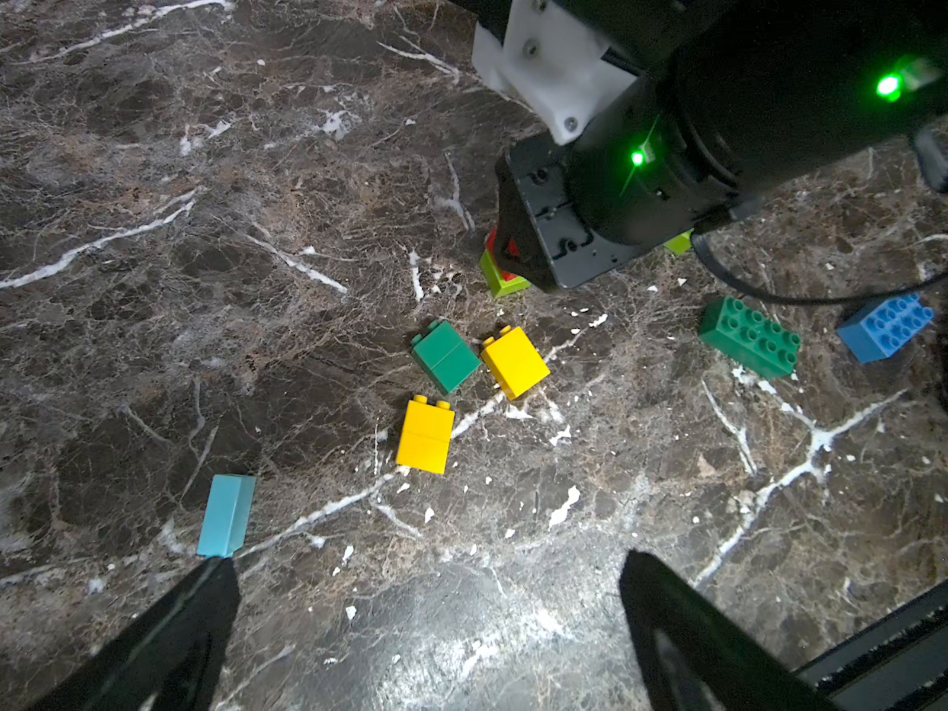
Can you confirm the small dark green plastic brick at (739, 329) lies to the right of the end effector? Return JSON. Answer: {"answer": true}
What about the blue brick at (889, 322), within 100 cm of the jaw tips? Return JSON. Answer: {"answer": true}
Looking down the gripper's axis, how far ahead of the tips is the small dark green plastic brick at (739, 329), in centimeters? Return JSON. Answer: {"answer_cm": 21.5}
